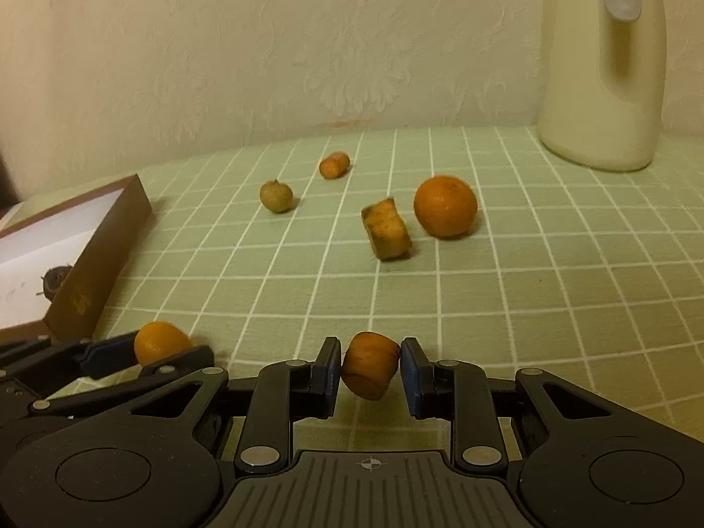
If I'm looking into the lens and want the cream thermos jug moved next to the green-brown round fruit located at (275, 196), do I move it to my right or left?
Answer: right
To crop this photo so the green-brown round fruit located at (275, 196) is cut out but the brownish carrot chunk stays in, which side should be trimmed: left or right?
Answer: left
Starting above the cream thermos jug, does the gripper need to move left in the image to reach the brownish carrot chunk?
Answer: yes
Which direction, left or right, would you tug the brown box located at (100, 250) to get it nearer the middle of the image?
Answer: right
